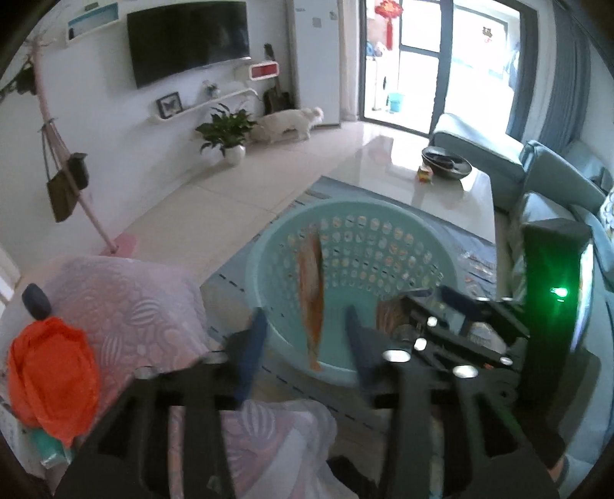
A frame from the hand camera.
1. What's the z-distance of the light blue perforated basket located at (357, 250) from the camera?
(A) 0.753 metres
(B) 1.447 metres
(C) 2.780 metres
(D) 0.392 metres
(D) 0.392 metres
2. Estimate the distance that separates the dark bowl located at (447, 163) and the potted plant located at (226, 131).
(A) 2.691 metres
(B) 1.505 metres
(B) 1.505 metres
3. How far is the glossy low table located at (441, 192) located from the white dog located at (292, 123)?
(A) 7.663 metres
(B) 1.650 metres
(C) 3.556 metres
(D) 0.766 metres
(B) 1.650 metres
